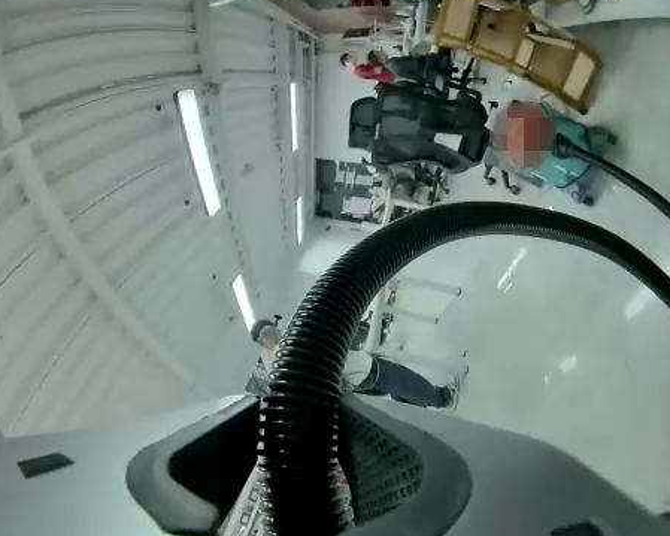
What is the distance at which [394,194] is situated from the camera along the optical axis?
3.07 meters

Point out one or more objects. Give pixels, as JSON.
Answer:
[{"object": "hose", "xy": [326, 339]}]

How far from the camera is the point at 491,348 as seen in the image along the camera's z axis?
4.340 ft

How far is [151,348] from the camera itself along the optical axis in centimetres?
173.3

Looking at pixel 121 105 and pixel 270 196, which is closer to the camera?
pixel 121 105

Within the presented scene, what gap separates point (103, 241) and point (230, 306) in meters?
2.48

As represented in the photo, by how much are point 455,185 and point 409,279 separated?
1440 millimetres

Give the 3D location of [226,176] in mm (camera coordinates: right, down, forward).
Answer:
(-1404, -1235, 2679)

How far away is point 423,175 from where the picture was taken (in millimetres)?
2959

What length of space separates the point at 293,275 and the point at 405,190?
11.058 ft

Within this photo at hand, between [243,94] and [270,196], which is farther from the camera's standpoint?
[270,196]

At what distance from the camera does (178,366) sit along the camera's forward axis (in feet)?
7.08

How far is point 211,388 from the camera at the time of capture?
3.23 metres

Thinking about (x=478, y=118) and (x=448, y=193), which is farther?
(x=448, y=193)

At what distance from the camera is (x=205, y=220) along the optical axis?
2615mm

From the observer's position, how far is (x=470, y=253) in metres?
1.99

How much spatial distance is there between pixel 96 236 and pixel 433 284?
2.97 meters

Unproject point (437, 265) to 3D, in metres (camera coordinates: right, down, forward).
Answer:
(1.318, -0.048, 2.830)
